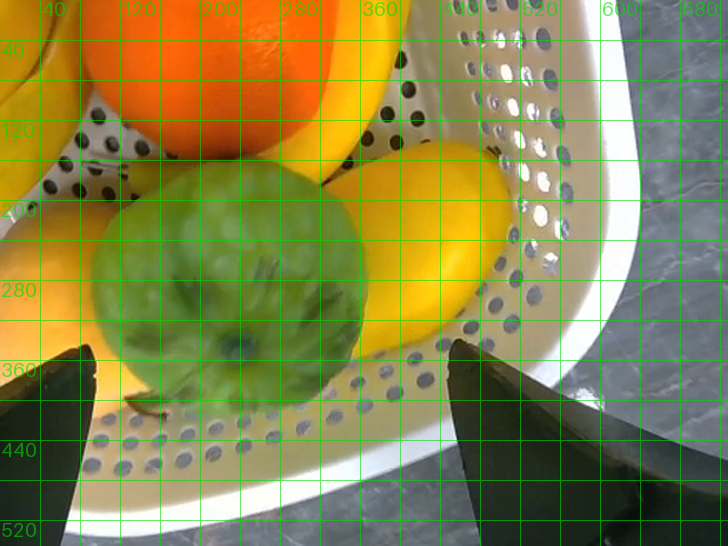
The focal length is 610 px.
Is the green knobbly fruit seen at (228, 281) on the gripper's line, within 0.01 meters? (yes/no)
no
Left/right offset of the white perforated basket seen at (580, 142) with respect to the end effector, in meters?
right by 0.087 meters
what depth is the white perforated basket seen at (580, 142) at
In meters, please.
0.171 meters
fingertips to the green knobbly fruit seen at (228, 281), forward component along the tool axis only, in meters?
0.007 meters
